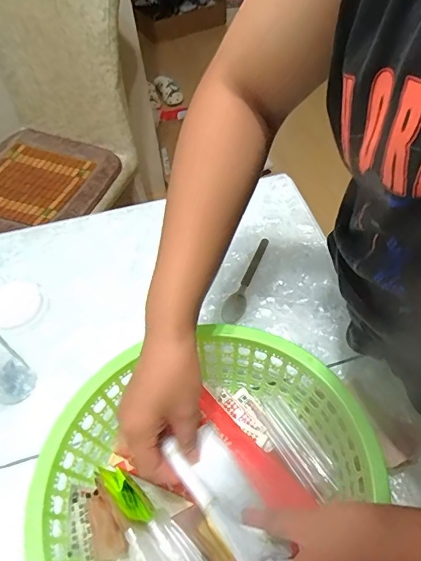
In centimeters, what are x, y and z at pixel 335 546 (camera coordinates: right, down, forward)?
(8.8, 18.6, 29.4)

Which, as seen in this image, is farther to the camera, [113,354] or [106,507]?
[113,354]

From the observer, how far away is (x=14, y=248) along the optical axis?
71.7cm

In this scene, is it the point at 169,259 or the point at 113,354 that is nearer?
the point at 169,259

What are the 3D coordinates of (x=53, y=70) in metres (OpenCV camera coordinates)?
(-0.410, -0.558, 1.184)

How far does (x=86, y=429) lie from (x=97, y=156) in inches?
39.75

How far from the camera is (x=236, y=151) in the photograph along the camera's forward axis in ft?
1.23

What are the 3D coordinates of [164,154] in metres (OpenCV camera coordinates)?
(-0.192, -0.554, 1.909)

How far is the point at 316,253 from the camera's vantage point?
68.7 cm

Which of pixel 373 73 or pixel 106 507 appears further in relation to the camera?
pixel 106 507

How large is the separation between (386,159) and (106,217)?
58.9cm

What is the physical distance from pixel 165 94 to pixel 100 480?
2185mm

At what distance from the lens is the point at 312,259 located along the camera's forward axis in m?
0.68

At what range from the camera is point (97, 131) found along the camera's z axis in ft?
4.19

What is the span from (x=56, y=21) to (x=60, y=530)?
43.65 inches

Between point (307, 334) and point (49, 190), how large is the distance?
930 mm

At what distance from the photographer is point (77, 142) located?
1.35 m

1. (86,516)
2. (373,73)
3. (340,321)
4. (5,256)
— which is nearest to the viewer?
(373,73)

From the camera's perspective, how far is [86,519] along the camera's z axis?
43.5 cm

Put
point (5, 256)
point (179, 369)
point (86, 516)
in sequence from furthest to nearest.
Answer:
1. point (5, 256)
2. point (86, 516)
3. point (179, 369)

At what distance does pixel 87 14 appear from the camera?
1034 millimetres

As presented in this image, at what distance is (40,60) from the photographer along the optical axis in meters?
1.18

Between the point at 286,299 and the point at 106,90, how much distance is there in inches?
33.38
